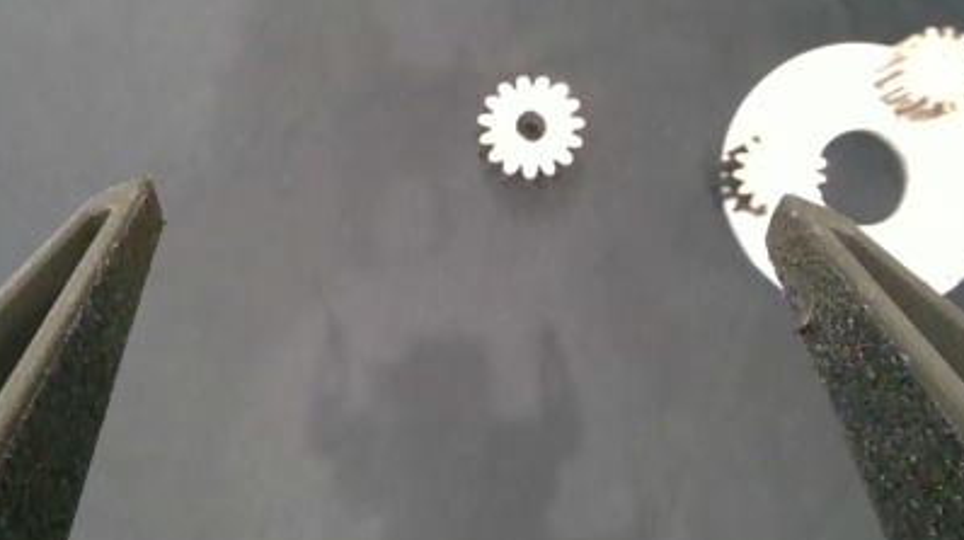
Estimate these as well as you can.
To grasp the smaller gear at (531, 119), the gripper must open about 5.0 centimetres.
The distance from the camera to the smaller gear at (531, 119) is 40.0 centimetres.
